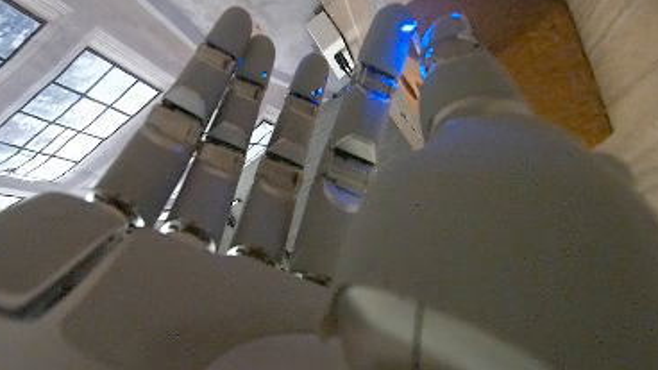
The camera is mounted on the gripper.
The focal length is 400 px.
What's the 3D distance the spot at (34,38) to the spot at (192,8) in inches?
8.5 inches.
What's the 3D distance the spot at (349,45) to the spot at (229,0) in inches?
10.8 inches.
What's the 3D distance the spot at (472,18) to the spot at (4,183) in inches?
30.0 inches.
